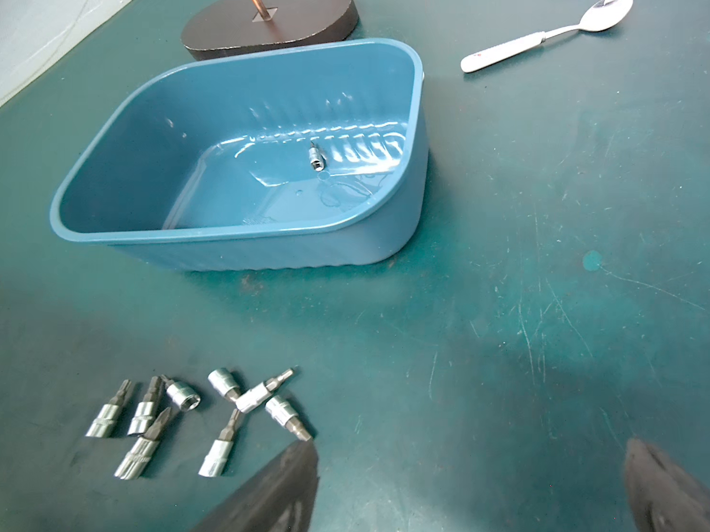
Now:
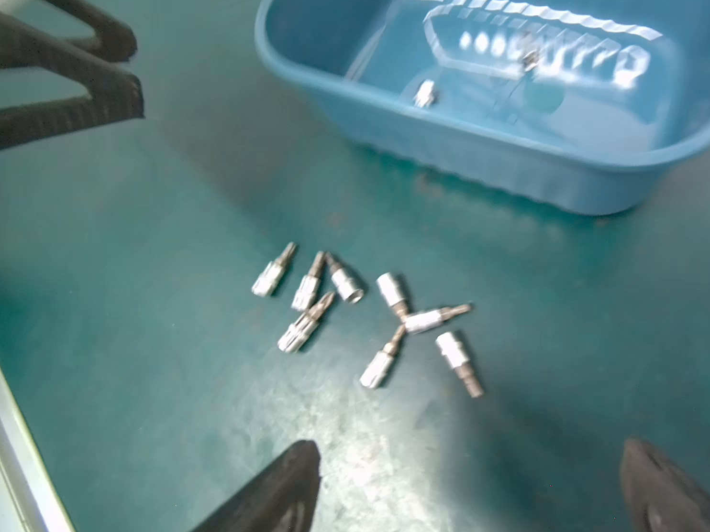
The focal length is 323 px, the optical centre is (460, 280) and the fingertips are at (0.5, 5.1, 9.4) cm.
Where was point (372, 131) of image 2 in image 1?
[181, 260]
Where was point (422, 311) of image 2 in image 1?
[249, 390]
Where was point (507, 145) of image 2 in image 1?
[268, 235]
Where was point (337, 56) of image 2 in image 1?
[153, 212]
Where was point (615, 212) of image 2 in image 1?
[395, 252]
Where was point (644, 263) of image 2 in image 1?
[427, 280]
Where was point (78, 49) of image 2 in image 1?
out of view
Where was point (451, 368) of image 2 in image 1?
[283, 427]
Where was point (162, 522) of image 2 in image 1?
out of view
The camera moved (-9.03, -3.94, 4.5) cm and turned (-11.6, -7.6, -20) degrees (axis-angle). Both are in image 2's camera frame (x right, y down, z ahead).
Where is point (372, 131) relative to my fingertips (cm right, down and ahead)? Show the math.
Same point in image 1: (181, 260)
Lens distortion: small
With the camera's turn undone = (181, 260) rotated by (11.6, 7.6, 20) degrees = (267, 114)
Shift in x = 267 − 372 = -105 px
Pixels from centre = 267 − 460 = -193 px
Depth = (focal length × move right − pixels from centre × move ahead) ÷ shift = (323 × (-9.03) − (-193) × 4.5) ÷ (-105) = (-2916.69 − (-868.5)) ÷ (-105) = -2048.19 ÷ (-105) = 19.5 cm
Right of the camera ≈ -5.3 cm
Down from the camera ≈ -8.4 cm
From the fingertips = (right, down, depth) − fingertips = (-5.3, -8.4, 19.5) − (0.5, 5.1, 9.4) = (-5.8, -13.5, 10.1) cm
Between the fingers? no
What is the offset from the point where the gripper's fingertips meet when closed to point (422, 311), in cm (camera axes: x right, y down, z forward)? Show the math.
Same point in image 1: (249, 390)
Lens distortion: small
With the camera's turn undone = (249, 390) rotated by (11.6, 7.6, 20) degrees = (298, 254)
Shift in x = 298 − 422 = -124 px
Pixels from centre = 298 − 460 = -162 px
Depth = (focal length × move right − pixels from centre × move ahead) ÷ shift = (323 × (-9.03) − (-162) × 4.5) ÷ (-124) = (-2916.69 − (-729)) ÷ (-124) = -2187.69 ÷ (-124) = 17.6 cm
Right of the camera = (x − centre x) × depth ÷ focal length = (422 − 460) × 17.6 ÷ 323 = -2.1 cm
Down from the camera = (y − centre y) × depth ÷ focal length = (311 − 280) × 17.6 ÷ 323 = 1.7 cm
From the fingertips = (right, down, depth) − fingertips = (-2.1, 1.7, 17.6) − (0.5, 5.1, 9.4) = (-2.6, -3.4, 8.2) cm
Between the fingers? no
